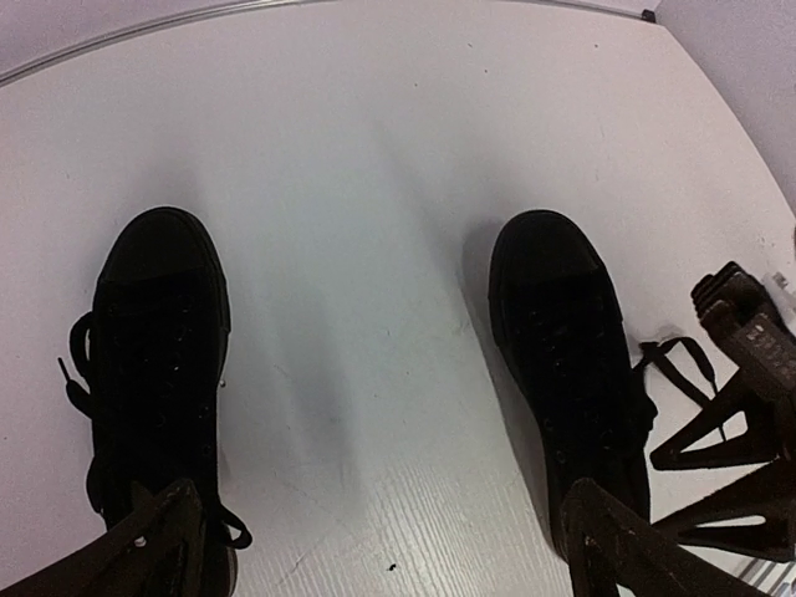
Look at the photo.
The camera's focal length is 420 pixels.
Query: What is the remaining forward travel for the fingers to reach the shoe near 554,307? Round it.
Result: 15 centimetres
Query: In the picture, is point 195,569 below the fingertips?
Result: yes
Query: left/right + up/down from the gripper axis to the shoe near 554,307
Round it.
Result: right 10 centimetres and down 3 centimetres
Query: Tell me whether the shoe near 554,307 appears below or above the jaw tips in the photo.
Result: above
